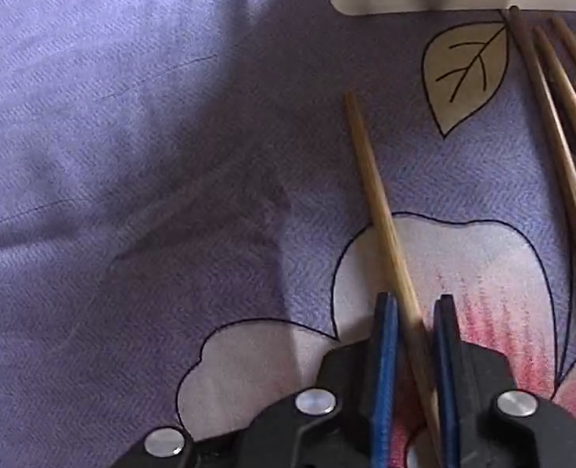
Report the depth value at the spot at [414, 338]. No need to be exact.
It's 12 centimeters away.
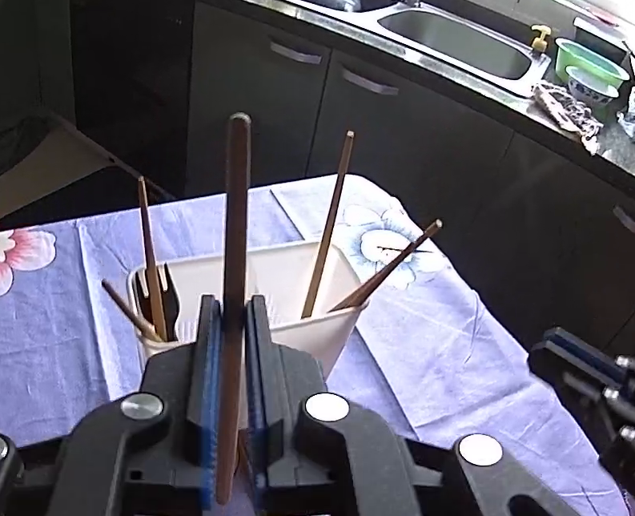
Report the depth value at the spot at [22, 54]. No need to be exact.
It's 152 centimeters away.
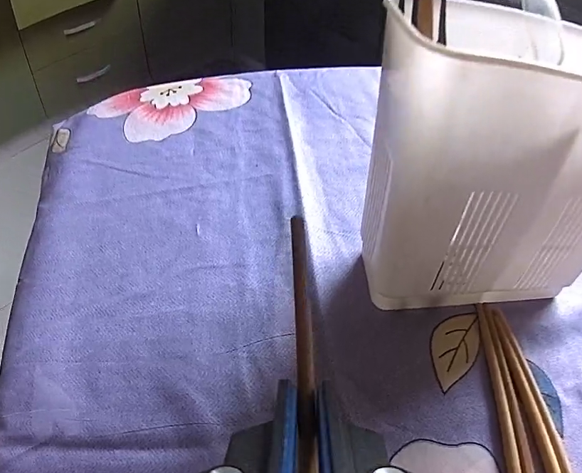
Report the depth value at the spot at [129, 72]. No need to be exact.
It's 165 centimeters away.
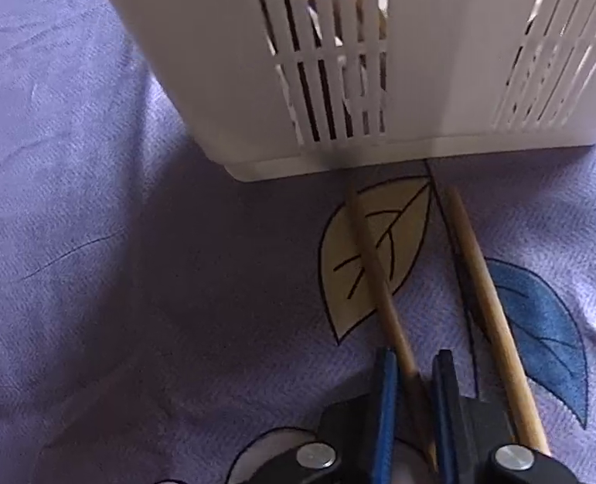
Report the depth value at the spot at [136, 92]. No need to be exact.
It's 17 centimeters away.
